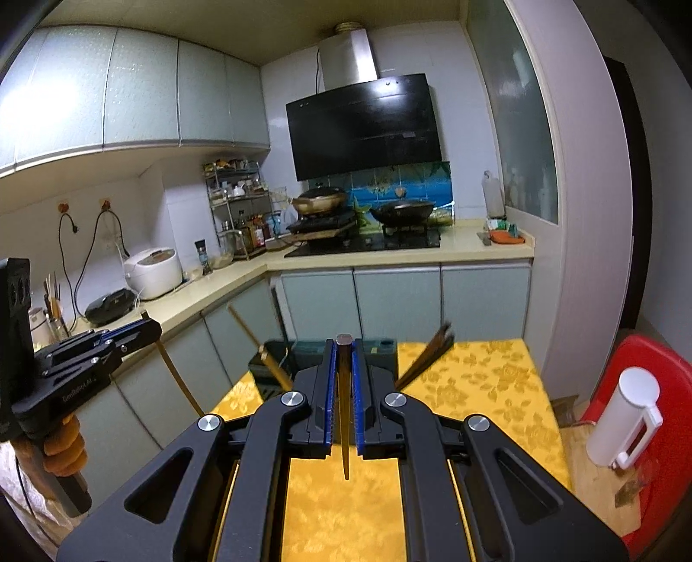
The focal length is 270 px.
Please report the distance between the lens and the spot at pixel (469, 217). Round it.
Close to 138 centimeters.
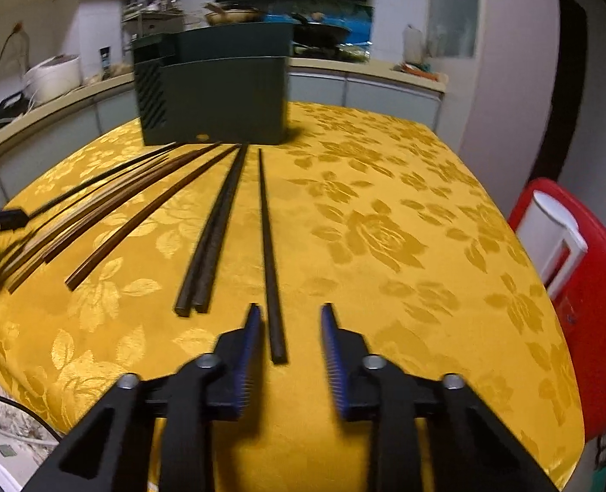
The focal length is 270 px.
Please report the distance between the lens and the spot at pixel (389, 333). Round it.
Close to 13 centimeters.
